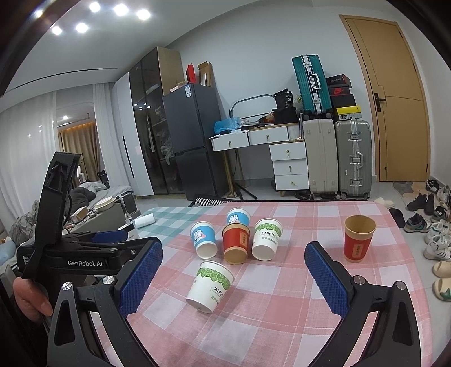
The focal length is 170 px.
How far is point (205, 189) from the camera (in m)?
2.13
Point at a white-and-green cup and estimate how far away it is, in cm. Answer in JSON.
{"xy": [268, 229], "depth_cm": 39.2}
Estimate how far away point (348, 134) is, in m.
1.22
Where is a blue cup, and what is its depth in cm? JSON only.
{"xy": [202, 236], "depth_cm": 42.9}
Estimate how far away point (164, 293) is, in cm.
32.5
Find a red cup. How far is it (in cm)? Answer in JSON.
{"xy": [235, 233], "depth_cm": 40.5}
